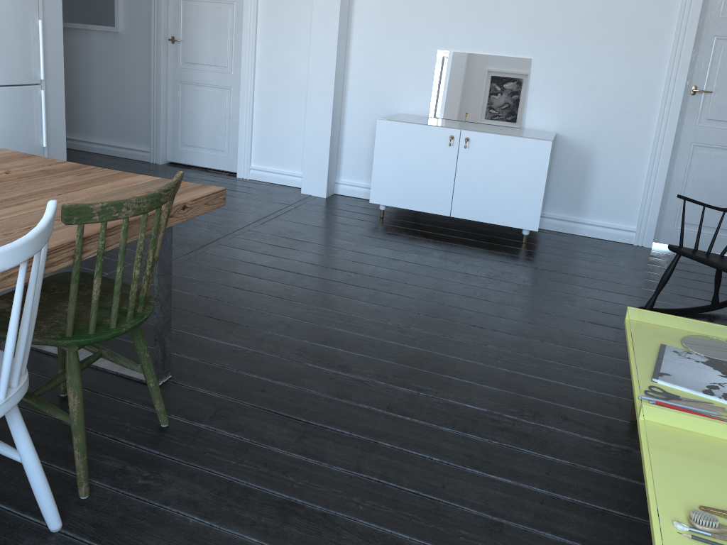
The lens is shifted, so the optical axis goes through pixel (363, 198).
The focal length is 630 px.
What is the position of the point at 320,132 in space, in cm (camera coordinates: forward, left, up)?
(497, 34, 52)

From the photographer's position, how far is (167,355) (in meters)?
2.24

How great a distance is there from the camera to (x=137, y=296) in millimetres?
1883

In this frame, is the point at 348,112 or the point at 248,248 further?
the point at 348,112

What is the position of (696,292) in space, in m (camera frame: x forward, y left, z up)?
(3.64, -1.94, -0.55)

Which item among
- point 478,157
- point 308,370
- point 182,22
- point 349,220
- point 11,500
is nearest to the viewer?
point 11,500

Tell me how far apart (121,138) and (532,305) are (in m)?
4.27

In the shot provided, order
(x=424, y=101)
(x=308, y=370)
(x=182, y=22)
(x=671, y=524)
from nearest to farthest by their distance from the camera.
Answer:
(x=308, y=370) → (x=424, y=101) → (x=182, y=22) → (x=671, y=524)

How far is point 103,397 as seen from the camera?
6.98ft

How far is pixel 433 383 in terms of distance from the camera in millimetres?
2392

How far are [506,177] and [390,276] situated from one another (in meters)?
1.22

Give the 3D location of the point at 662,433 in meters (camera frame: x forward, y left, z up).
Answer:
(8.79, -4.21, -3.32)

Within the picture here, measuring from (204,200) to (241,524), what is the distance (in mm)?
955

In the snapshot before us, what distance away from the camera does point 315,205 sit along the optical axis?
4.82 m

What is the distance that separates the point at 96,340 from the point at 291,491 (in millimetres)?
686

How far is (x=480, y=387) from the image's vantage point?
2.39 meters

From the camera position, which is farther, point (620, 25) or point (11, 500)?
point (620, 25)

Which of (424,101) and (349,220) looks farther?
(424,101)

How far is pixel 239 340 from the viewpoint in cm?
260

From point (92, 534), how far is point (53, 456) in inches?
14.1

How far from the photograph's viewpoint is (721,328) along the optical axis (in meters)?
8.79

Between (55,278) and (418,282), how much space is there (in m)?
1.95

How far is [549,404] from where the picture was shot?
2324mm
